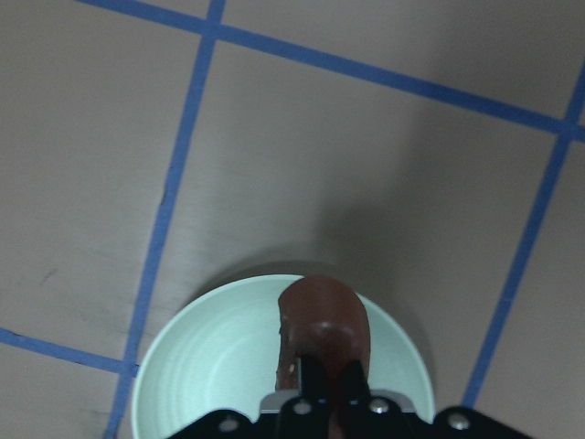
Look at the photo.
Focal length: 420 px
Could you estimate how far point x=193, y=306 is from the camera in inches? 10.6 in
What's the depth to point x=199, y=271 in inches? 11.6 in
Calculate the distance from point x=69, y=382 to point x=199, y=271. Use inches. 5.1 in
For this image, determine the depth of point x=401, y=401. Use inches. 4.8 in
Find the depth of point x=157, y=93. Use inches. 11.0 in
